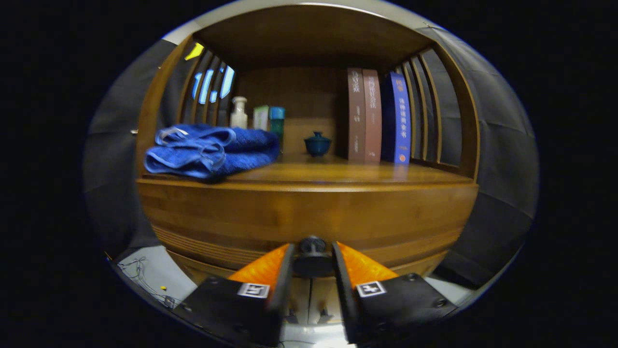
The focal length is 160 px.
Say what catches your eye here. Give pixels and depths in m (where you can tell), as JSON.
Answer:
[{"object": "drawer knob", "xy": [312, 245]}, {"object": "desk", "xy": [338, 176]}, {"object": "small dark blue lidded cup", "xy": [317, 143], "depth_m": 0.359}, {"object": "folded blue towel", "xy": [210, 150], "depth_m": 0.130}, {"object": "small white pump bottle", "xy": [238, 112], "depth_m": 0.333}]

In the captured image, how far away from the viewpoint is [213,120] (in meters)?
0.324

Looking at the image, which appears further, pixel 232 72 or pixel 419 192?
pixel 232 72

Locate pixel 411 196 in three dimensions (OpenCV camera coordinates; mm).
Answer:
(91, 17, 125)

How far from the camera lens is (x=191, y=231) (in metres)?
0.124

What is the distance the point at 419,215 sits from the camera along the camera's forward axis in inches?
5.08

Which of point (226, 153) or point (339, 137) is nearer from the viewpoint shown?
point (226, 153)

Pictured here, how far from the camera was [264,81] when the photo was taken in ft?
1.311

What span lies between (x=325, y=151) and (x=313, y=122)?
0.141 metres

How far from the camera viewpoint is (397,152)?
12.24 inches

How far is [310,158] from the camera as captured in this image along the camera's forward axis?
339mm

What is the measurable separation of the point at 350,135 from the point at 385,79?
0.697ft

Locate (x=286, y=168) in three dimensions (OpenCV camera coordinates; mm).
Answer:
(-34, -17, 202)

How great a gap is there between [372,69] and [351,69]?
209 mm

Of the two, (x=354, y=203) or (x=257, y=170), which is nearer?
(x=354, y=203)

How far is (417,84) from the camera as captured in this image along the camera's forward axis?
25.2cm

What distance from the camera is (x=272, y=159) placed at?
0.260 meters

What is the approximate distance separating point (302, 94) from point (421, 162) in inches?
15.70
